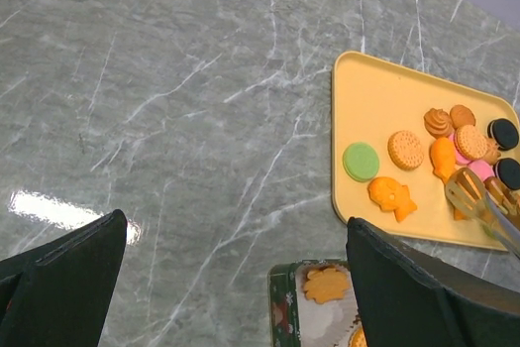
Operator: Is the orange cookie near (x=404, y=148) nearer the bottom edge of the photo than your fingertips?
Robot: nope
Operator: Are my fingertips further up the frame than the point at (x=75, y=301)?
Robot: yep
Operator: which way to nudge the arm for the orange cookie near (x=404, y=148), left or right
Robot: right
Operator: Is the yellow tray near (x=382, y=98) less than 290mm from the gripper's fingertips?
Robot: nope
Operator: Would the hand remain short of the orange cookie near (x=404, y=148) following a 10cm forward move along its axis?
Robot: yep
